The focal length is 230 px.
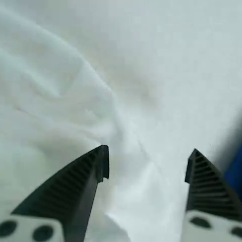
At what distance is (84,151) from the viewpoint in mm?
160

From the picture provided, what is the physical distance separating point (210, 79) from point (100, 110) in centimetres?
7.8

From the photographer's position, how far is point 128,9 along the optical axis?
0.477 feet

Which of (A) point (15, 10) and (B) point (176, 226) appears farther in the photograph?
(B) point (176, 226)

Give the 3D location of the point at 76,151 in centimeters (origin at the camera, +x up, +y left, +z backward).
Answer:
(-2.1, 3.1, -16.0)

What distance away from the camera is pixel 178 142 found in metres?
0.162

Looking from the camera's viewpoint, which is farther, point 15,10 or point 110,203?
point 110,203

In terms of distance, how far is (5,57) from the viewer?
14.7 cm

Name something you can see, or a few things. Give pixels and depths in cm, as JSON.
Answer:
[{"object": "white shirt", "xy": [32, 116], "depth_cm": 15.4}]

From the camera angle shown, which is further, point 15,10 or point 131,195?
point 131,195

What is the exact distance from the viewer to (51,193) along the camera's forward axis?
93 mm

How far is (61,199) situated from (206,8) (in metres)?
0.142

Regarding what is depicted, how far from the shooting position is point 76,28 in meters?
0.146

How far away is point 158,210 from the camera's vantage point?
172 millimetres

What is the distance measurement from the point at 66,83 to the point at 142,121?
57mm

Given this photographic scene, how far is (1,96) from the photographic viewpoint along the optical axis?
0.151 m

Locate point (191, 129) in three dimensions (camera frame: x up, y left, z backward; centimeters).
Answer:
(-0.6, -5.0, -16.0)
